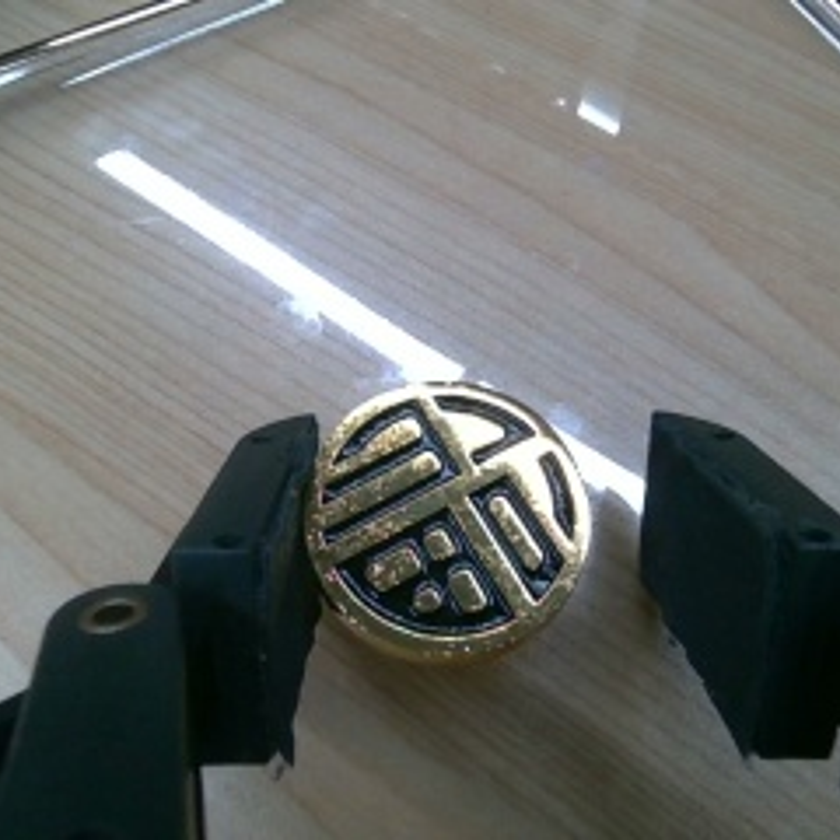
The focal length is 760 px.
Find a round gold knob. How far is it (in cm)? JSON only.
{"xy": [449, 509], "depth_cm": 8.8}
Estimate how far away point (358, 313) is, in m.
0.13
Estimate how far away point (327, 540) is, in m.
0.09
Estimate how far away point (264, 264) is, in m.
0.14
